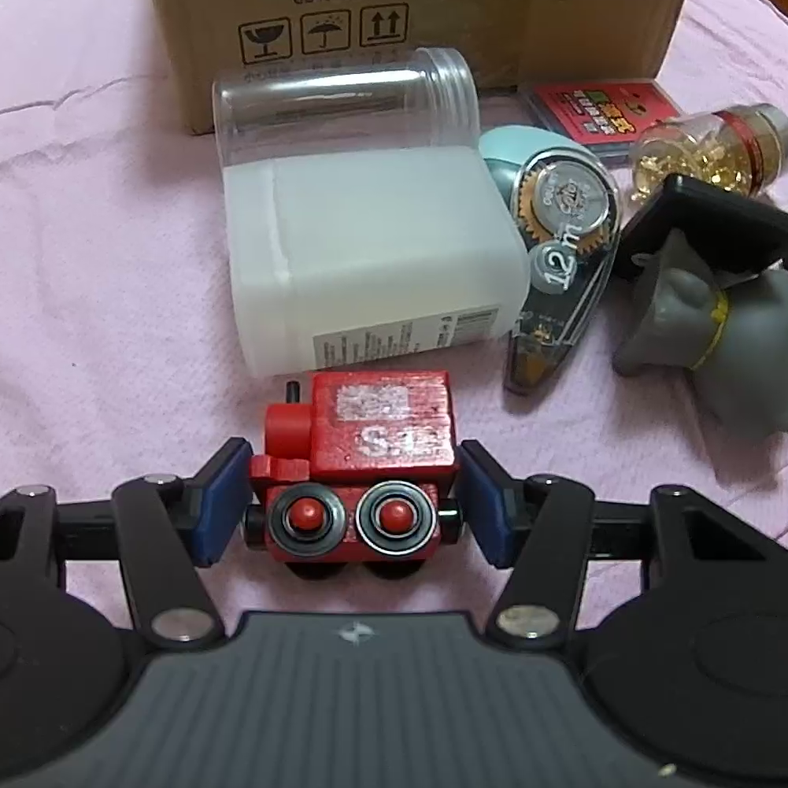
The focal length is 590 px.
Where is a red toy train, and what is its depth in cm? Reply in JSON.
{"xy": [355, 474], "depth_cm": 12.9}
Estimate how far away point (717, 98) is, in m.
0.279
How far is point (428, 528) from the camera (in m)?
0.123
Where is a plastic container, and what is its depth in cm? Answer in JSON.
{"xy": [372, 240], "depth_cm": 15.8}
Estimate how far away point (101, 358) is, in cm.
17.8
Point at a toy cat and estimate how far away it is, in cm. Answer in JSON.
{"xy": [745, 342], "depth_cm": 14.6}
